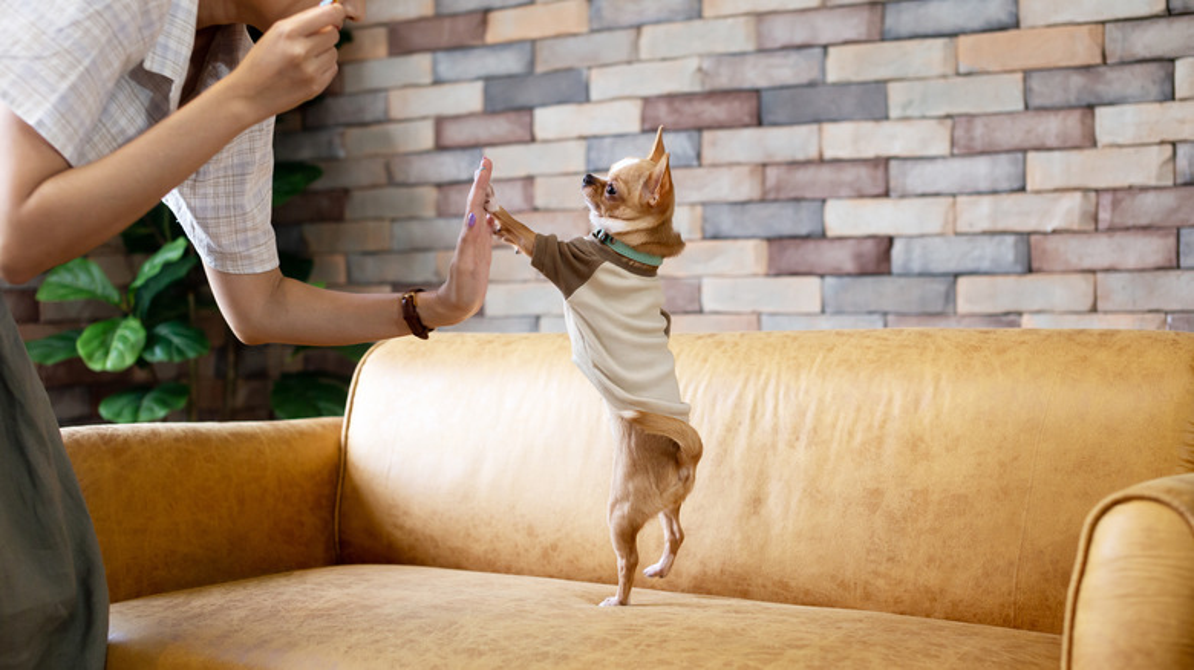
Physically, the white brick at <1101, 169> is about 0.20 m in length.
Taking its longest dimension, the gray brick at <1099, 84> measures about 0.20 m.
